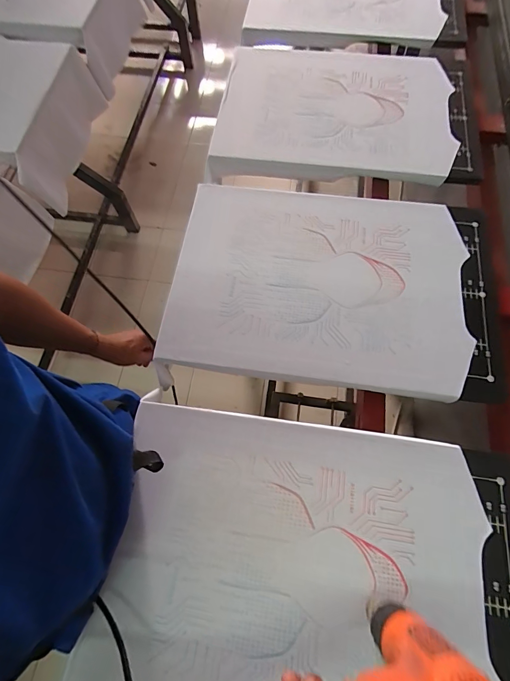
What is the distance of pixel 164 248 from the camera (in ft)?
6.128

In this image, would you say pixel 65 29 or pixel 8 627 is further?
pixel 65 29

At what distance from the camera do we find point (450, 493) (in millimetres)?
515

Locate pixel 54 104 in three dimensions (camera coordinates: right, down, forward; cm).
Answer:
(-58.4, -68.9, 101.5)

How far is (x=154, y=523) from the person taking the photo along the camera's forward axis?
508 mm

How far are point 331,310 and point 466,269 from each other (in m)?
0.275

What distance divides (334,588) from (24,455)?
432mm

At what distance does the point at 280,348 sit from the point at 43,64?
115.7 centimetres

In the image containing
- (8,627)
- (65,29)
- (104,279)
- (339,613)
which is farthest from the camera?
(104,279)

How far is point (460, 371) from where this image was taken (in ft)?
1.913

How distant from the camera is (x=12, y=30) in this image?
109.6cm

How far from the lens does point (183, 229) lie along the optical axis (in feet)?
6.222

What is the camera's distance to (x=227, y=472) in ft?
1.753

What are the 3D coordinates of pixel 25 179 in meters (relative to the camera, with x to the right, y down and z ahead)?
(-0.585, -0.409, 0.885)

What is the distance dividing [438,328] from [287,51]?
852mm

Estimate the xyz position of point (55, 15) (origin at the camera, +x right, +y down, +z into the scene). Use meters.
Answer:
(-0.612, -0.999, 1.069)

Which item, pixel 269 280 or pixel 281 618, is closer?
pixel 281 618

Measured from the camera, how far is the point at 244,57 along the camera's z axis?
3.035ft

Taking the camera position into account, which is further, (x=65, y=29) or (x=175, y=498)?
(x=65, y=29)

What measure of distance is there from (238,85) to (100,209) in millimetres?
1270

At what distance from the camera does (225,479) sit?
53.0cm

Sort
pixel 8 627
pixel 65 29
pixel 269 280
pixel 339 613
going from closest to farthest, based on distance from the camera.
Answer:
pixel 8 627 → pixel 339 613 → pixel 269 280 → pixel 65 29

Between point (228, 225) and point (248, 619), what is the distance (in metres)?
0.665
